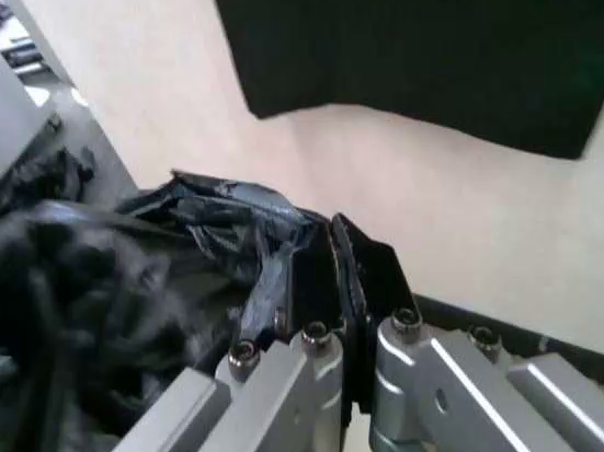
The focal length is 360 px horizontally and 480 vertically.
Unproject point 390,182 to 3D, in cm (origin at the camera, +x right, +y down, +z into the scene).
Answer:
(11.3, -4.2, 45.6)

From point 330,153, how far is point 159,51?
0.259 metres

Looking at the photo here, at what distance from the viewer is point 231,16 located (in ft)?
1.061

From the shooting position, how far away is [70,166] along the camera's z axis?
0.910 m

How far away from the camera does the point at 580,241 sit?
387mm

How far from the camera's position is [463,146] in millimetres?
377

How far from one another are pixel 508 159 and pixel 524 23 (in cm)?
14.8

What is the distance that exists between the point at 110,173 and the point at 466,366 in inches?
43.73

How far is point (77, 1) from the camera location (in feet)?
1.595

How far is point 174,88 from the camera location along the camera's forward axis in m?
0.518

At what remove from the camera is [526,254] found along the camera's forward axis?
0.433 meters

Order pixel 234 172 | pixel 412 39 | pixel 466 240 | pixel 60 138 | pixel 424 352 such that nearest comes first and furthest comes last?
pixel 424 352 → pixel 412 39 → pixel 466 240 → pixel 234 172 → pixel 60 138

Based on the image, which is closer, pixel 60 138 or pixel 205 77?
pixel 205 77

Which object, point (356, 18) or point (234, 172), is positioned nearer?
point (356, 18)

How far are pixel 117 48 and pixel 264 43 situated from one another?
0.995 ft

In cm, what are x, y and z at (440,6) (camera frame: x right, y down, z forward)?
(10.1, -12.0, 26.0)

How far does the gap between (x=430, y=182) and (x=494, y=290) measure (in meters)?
0.177

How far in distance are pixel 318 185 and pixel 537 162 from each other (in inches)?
10.60

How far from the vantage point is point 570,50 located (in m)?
0.235

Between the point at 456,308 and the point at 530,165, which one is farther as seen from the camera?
the point at 456,308

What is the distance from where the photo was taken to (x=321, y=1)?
0.296 metres

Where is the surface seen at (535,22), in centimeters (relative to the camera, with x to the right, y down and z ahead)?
(15.4, -10.1, 23.6)

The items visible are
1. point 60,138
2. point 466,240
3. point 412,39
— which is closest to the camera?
point 412,39
